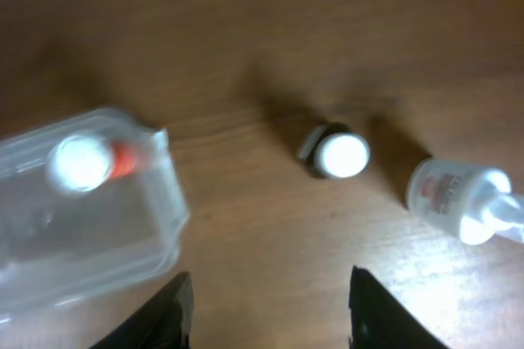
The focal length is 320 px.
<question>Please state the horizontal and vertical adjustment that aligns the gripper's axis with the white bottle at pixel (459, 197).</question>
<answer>It's 155mm to the right and 47mm down in the gripper's frame.</answer>
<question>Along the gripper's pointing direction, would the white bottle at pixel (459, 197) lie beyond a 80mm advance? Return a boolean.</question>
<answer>true</answer>
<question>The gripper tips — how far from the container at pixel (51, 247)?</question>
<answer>Looks like 342mm.</answer>
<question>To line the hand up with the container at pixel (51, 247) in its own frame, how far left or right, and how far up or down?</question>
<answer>The in-plane displacement from the gripper axis to the container at pixel (51, 247) amounts to 230mm to the left and 147mm down.</answer>
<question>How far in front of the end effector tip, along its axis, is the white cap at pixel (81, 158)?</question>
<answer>104mm along the approach axis.</answer>
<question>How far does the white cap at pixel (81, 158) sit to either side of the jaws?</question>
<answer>108mm to the left, approximately.</answer>
